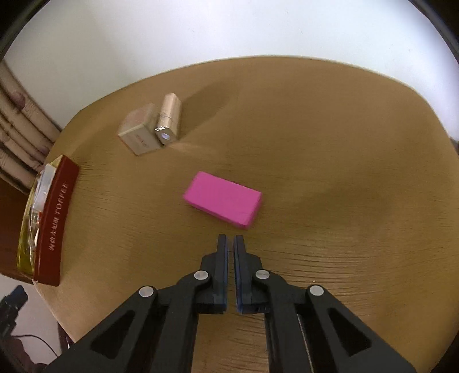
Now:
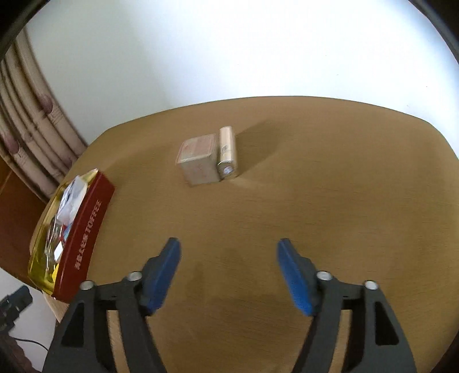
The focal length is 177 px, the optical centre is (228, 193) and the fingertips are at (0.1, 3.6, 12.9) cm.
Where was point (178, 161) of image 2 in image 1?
[118, 134]
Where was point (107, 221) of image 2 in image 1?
[73, 202]
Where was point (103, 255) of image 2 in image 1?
[71, 234]
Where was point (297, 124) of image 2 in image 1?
[247, 83]
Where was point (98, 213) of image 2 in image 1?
[66, 195]
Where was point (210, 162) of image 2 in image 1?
[147, 131]
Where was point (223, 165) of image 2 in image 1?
[160, 133]
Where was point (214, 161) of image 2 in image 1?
[151, 129]
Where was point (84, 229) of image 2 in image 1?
[54, 212]
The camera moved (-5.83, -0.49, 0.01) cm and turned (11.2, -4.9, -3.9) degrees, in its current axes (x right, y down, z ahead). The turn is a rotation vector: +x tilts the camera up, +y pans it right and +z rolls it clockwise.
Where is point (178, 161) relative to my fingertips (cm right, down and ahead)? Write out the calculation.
In image 1: (118, 134)
Lens distortion: too large to triangulate
Depth ≈ 21.7 cm
Right of the camera ≈ -6.4 cm
Down from the camera ≈ -4.1 cm
From the fingertips = (right, down, depth) - fingertips = (-6.4, -4.1, 21.7) - (0.1, 3.6, 12.9) = (-6.5, -7.7, 8.8) cm
Between the fingers? no
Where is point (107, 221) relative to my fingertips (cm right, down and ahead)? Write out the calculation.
In image 1: (73, 202)
Lens distortion: too large to triangulate
Depth ≈ 24.8 cm
Right of the camera ≈ -20.8 cm
Down from the camera ≈ 4.9 cm
From the fingertips = (right, down, depth) - fingertips = (-20.8, 4.9, 24.8) - (0.1, 3.6, 12.9) = (-20.9, 1.3, 11.9) cm
Between the fingers? no
